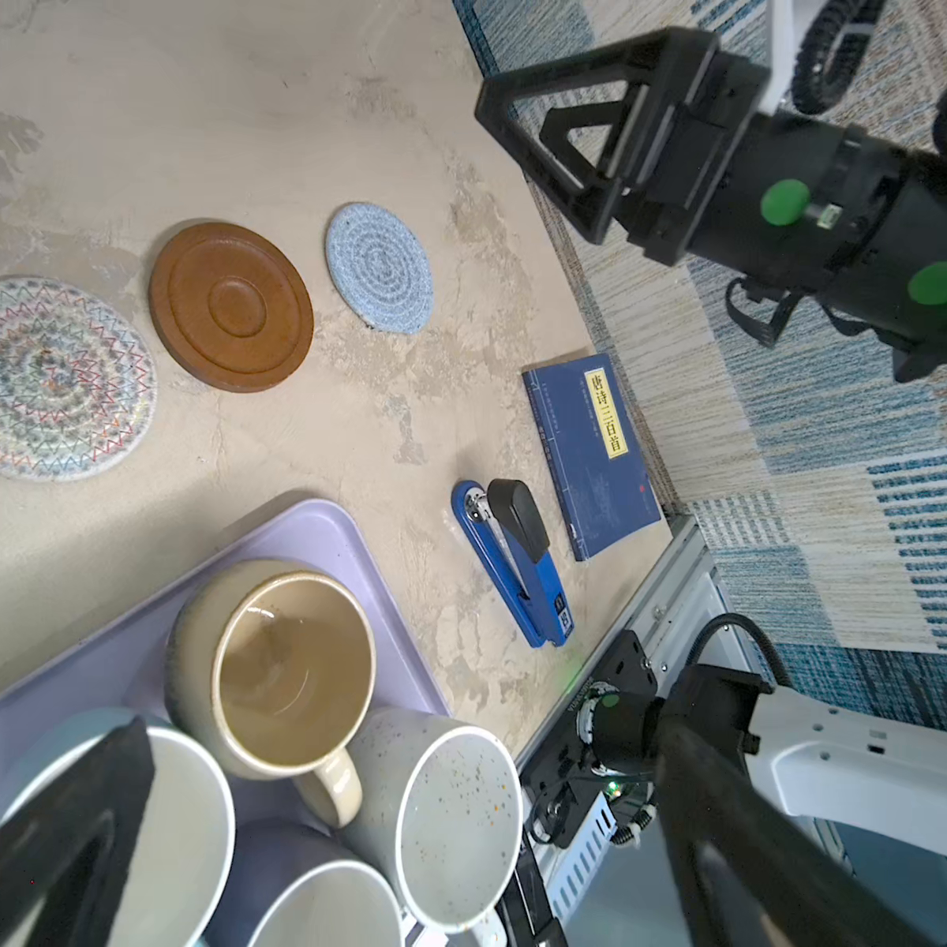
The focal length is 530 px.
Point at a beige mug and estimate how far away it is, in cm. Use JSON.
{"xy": [271, 645], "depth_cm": 31.0}
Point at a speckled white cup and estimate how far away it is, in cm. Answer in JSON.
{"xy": [434, 830], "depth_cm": 30.4}
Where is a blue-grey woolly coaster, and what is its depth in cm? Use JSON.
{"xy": [376, 258], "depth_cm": 43.6}
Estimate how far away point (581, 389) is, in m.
0.555
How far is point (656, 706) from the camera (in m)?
0.439
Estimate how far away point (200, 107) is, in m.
0.373
